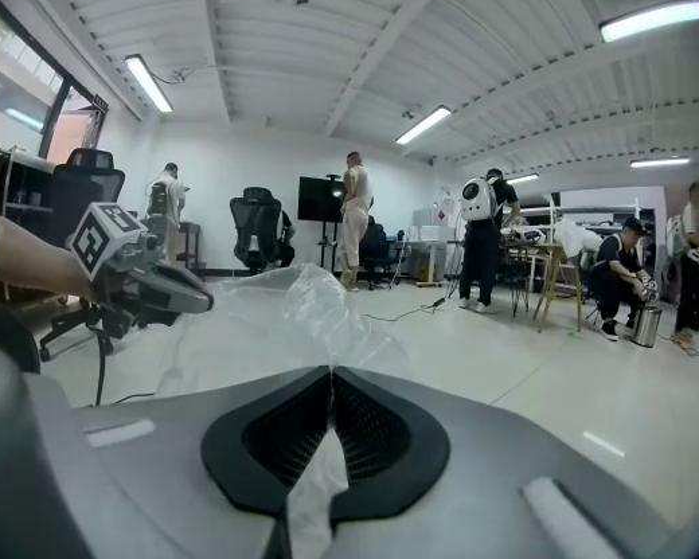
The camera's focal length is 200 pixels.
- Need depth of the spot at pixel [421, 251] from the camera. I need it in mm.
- 4008 millimeters
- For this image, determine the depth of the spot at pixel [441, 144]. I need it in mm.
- 3666 millimeters
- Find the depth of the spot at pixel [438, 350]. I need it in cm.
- 110.1 centimeters
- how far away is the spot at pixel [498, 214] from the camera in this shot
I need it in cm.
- 173.9 centimeters
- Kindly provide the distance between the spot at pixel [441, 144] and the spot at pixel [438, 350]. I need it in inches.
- 173.6 inches
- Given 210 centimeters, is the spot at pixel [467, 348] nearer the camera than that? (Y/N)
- Y
